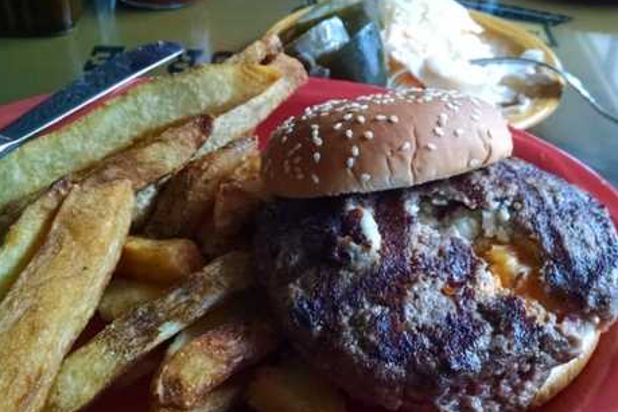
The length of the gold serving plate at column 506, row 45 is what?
138 mm

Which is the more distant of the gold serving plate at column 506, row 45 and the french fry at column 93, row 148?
The gold serving plate

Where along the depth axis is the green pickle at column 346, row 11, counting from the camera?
409 mm

